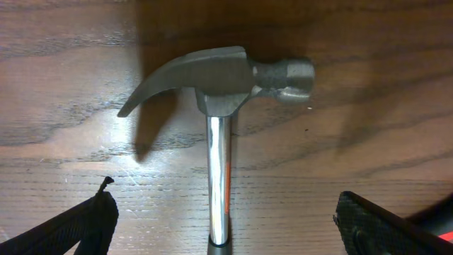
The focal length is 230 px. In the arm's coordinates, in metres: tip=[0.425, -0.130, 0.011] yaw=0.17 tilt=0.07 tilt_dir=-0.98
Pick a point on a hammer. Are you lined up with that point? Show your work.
Hammer: pixel (230, 78)
Spot straight below the gripper: (223, 186)
Gap right in the image: about 0.002 m
Gap up in the image: about 0.053 m
Image right, in the arm's axes = (cos(yaw), sin(yaw)) = (cos(0.17), sin(0.17)) = (0.986, 0.169)
Image up, in the arm's axes = (-sin(yaw), cos(yaw)) = (-0.169, 0.986)
Move = gap right * image right + gap up * image up = 0.002 * (0.986, 0.169) + 0.053 * (-0.169, 0.986) = (-0.007, 0.053) m
Target = tip + move = (0.425, -0.130) + (-0.007, 0.053) = (0.418, -0.077) m
Distance to move = sqrt((-0.007)^2 + 0.053^2) = 0.053 m
Lined up (within 0.02 m)? 0.053 >= 0.02, so no
